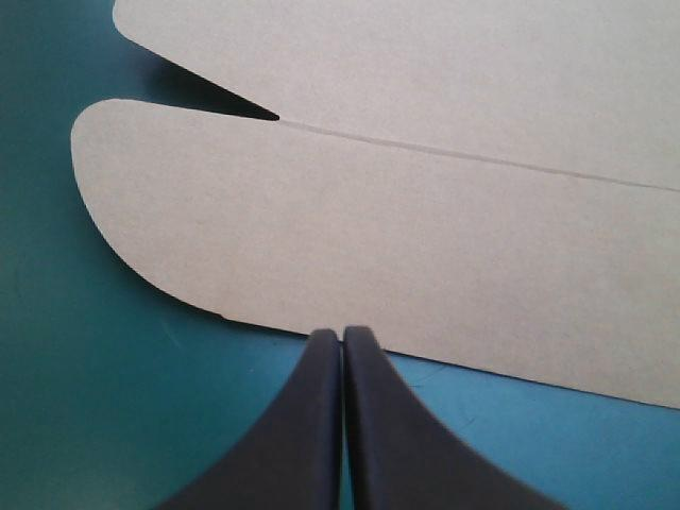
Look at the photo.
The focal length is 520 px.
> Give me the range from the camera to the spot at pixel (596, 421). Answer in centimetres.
Close to 22 cm.
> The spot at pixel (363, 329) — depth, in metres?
About 0.11 m from the camera.
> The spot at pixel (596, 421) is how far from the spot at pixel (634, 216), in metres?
About 0.10 m.
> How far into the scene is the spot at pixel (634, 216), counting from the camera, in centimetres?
I'd say 26 cm.
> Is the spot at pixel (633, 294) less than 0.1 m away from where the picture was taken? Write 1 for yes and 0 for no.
0
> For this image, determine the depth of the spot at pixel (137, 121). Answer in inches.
About 11 in.
